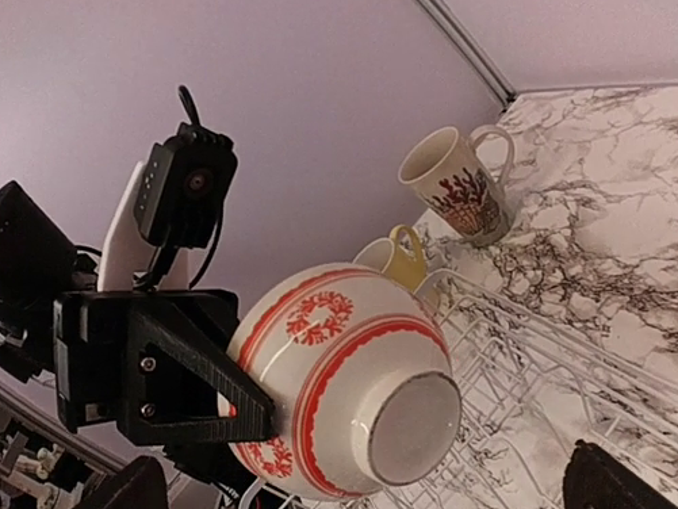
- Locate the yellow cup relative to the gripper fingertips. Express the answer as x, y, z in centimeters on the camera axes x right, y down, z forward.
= [5.1, -3.3, 44.3]
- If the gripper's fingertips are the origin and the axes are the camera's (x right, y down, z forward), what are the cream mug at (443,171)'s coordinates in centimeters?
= [9.3, -13.9, 41.6]
